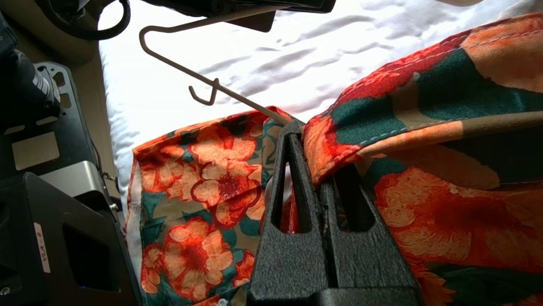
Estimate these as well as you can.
point <151, 293> camera distance = 46.6 cm
point <6, 298> z distance from camera = 23.0 cm
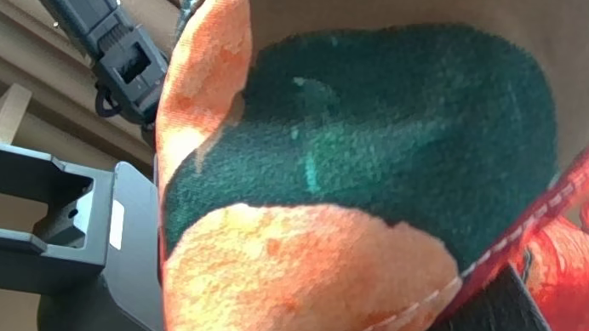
point <4, 42> camera distance = 164.8 cm
point <1, 262> z distance from camera = 32.9 cm
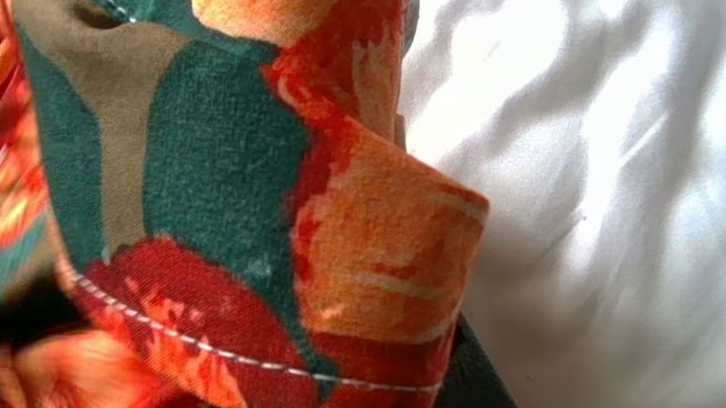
point <652, 210> camera distance = 19.3 cm
point <538, 382> z distance from camera = 18.7 cm
